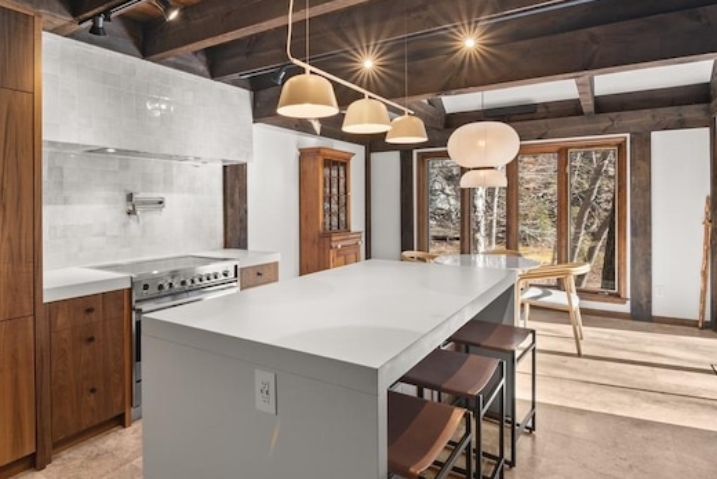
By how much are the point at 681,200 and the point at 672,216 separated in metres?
0.19

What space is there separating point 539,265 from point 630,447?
188 cm

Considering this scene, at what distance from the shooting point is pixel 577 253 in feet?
19.6

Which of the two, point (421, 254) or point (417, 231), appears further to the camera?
point (417, 231)

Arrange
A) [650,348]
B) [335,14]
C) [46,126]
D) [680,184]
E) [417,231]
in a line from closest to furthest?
[46,126], [335,14], [650,348], [680,184], [417,231]

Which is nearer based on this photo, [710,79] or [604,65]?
[604,65]

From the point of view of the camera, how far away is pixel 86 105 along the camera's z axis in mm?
2972

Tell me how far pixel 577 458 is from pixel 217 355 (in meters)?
2.15

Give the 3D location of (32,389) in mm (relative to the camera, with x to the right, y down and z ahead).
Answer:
(-1696, 781, 2345)

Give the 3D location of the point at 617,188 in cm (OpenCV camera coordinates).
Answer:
(307, -61, 571)

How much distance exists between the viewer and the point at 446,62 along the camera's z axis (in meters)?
3.90

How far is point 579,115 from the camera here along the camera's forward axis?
225 inches

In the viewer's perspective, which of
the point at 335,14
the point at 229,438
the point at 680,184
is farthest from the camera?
the point at 680,184

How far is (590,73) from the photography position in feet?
11.4

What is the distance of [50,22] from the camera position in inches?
102

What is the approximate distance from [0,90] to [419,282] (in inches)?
89.8

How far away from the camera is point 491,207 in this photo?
650 cm

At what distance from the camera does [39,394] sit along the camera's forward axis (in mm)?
2372

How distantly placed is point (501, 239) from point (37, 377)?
5496 millimetres

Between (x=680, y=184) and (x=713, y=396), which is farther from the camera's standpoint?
(x=680, y=184)

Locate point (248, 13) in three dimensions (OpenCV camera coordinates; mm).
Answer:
(-657, -1350, 2739)

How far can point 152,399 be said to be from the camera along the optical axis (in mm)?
1610

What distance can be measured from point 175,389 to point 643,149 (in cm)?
572
